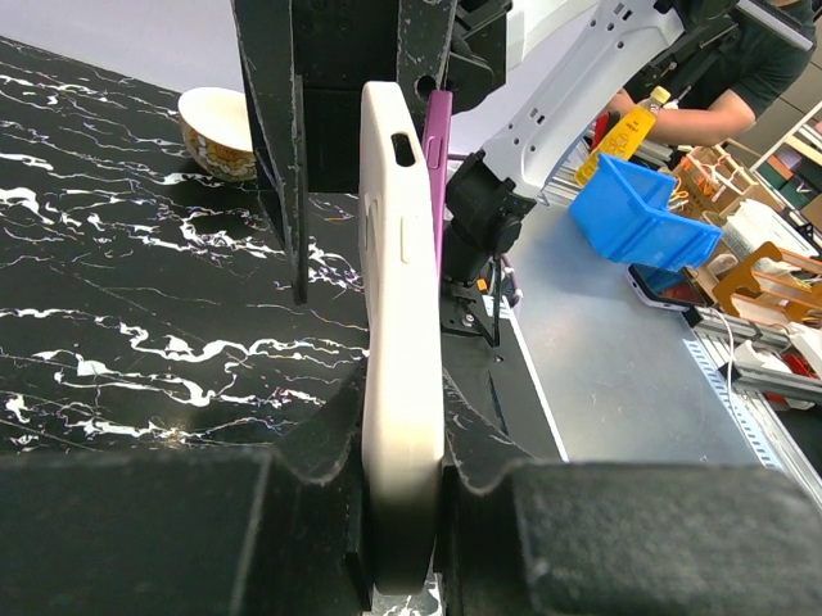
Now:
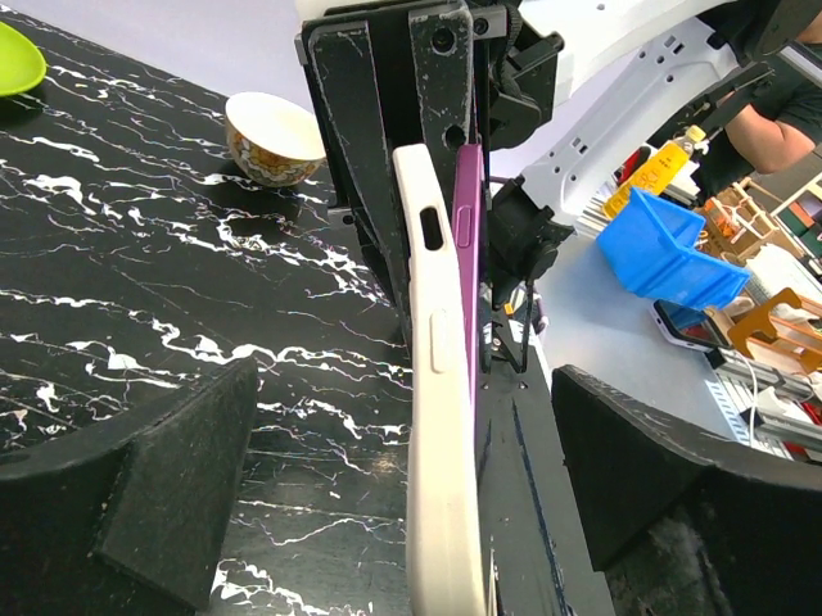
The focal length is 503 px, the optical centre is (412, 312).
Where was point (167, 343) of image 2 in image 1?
[136, 345]
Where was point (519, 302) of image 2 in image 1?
[492, 277]
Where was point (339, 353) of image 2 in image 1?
[312, 342]
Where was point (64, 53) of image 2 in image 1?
[9, 61]
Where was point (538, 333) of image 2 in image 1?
[513, 305]
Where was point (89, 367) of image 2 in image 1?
[57, 376]
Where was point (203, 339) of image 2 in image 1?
[173, 339]
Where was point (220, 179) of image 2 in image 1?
[180, 177]
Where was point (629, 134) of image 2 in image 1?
[585, 103]
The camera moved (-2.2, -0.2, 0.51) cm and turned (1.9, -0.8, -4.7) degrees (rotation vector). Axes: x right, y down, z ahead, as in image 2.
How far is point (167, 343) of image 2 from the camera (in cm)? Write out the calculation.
Match in image 1: (136, 345)
Lens distortion: small
Corrected for the turn = (136, 345) rotated by (-1.9, 0.8, 4.7) degrees = (142, 339)
Disparity in x = 142 − 167 = -25 px
Pixels from centre = 142 − 412 = -270 px
Depth = (focal length × move right − pixels from centre × move ahead) ÷ disparity = (503 × (-2.2) − (-270) × 0.51) ÷ (-25) = (-1106.6 − (-137.7)) ÷ (-25) = -968.9 ÷ (-25) = 38.8 cm
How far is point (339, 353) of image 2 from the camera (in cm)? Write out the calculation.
Match in image 1: (312, 342)
Lens distortion: small
Corrected for the turn = (312, 342) rotated by (-1.9, 0.8, 4.7) degrees = (316, 351)
Disparity in x = 316 − 339 = -23 px
Pixels from centre = 316 − 412 = -96 px
Depth = (focal length × move right − pixels from centre × move ahead) ÷ disparity = (503 × (-2.2) − (-96) × 0.51) ÷ (-23) = (-1106.6 − (-48.96)) ÷ (-23) = -1057.64 ÷ (-23) = 46.0 cm
